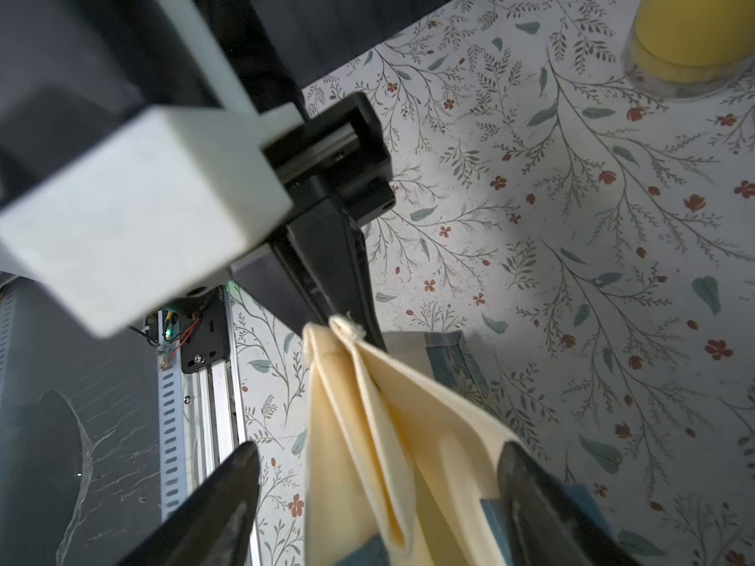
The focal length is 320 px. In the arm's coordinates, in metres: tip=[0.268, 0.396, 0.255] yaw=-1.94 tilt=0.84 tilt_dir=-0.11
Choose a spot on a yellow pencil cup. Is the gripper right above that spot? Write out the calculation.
Yellow pencil cup: pixel (696, 42)
Going straight down, the gripper lands at: (384, 459)
Offset right in the picture ~ 0.231 m
Offset up in the picture ~ 0.286 m
Picture right, in the arm's axes = (cos(yaw), sin(yaw)) = (cos(-1.94), sin(-1.94)) = (-0.361, -0.933)
Picture up, in the arm's axes = (-sin(yaw), cos(yaw)) = (0.933, -0.361)
Move = offset right * picture right + offset up * picture up = 0.231 * (-0.361, -0.933) + 0.286 * (0.933, -0.361) = (0.183, -0.319) m
Goal = tip + move = (0.268, 0.396) + (0.183, -0.319) = (0.451, 0.077) m
Distance to move = sqrt(0.183**2 + (-0.319)**2) = 0.368 m
Lined up (within 0.02 m)? 0.368 >= 0.02, so no
